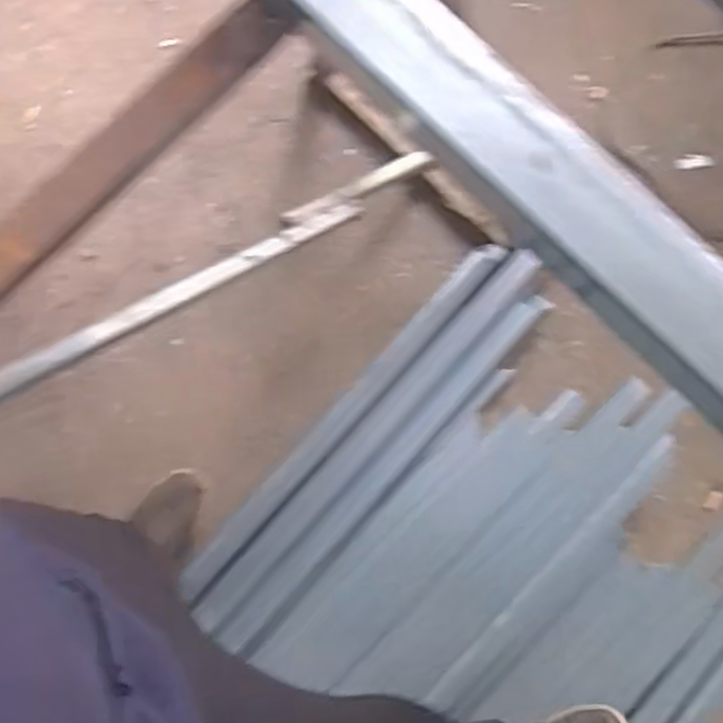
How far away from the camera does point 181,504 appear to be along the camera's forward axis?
1.453 m

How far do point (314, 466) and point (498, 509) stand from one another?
1.050 feet

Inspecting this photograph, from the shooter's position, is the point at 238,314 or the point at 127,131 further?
the point at 238,314

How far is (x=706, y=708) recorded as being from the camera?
1.315 metres

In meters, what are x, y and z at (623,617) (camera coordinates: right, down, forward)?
(0.450, 0.435, 1.369)

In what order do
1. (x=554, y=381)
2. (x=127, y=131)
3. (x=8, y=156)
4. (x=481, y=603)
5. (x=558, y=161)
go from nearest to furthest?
(x=558, y=161), (x=127, y=131), (x=481, y=603), (x=554, y=381), (x=8, y=156)

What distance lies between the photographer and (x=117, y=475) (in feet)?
4.923

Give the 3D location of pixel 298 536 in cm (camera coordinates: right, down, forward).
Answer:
(-9.9, 28.8, 136.7)

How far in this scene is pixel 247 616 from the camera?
1320 millimetres

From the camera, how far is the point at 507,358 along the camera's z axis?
1.425m

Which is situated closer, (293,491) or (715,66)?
(293,491)

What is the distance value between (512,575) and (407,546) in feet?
0.578

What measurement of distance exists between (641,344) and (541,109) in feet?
0.672

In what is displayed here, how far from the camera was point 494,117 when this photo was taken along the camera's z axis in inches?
25.20

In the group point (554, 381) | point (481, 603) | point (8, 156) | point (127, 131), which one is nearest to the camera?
point (127, 131)

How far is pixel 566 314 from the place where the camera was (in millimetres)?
1466

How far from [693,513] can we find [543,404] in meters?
0.323

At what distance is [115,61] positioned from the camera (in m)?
1.670

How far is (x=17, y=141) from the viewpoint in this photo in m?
1.664

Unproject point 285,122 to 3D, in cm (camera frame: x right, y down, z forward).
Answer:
(-14.6, -47.5, 160.5)

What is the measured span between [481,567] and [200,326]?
0.663 m

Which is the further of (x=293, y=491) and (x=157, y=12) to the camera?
(x=157, y=12)

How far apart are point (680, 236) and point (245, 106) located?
3.790 feet
